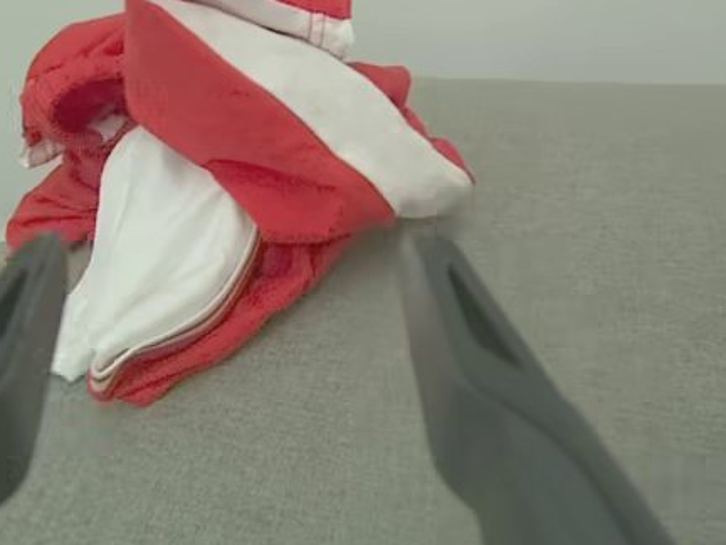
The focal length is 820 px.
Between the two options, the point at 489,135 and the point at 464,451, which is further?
the point at 489,135

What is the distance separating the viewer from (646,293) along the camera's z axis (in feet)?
1.094

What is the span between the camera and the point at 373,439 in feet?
0.938

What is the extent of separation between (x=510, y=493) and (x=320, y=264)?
0.841 ft

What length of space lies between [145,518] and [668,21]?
1.894 feet

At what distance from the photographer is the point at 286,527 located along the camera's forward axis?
0.866 ft

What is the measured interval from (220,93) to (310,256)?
77mm

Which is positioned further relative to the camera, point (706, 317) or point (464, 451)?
point (706, 317)

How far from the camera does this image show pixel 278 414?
298mm

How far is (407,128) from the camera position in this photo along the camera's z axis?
1.082ft

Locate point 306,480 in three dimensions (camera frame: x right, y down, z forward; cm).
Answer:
(-1.9, 6.9, 27.6)

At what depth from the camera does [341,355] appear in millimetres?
318

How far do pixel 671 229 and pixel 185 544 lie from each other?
23.6 centimetres

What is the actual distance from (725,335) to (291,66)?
0.182 meters

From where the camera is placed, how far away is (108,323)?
0.305m

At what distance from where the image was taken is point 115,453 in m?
0.292

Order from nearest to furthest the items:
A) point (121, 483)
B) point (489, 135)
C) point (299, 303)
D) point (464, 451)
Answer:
point (464, 451) < point (121, 483) < point (299, 303) < point (489, 135)

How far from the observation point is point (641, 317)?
12.70 inches

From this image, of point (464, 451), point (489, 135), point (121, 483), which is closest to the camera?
point (464, 451)

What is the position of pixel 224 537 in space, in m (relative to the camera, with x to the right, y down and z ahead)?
(-0.045, 0.085, 0.263)

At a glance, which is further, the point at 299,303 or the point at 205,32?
the point at 299,303

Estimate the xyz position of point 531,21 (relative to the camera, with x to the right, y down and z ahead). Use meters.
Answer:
(0.136, -0.207, 0.695)

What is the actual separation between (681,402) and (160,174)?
206 mm
